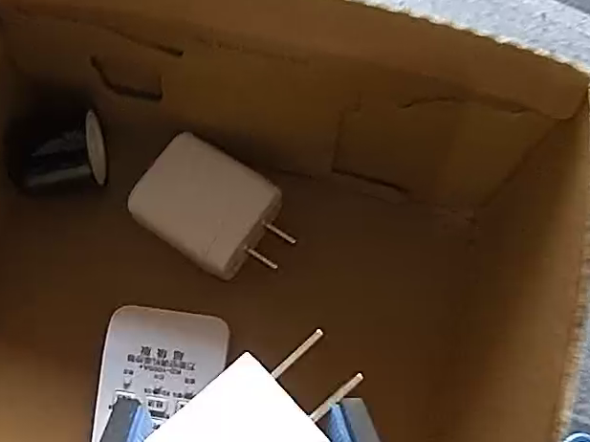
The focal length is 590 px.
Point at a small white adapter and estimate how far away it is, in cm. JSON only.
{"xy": [195, 198], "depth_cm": 23.3}
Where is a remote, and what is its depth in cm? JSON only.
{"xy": [163, 358], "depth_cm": 21.7}
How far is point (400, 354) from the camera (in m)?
0.234
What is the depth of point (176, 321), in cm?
22.1
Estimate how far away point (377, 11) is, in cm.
15.1
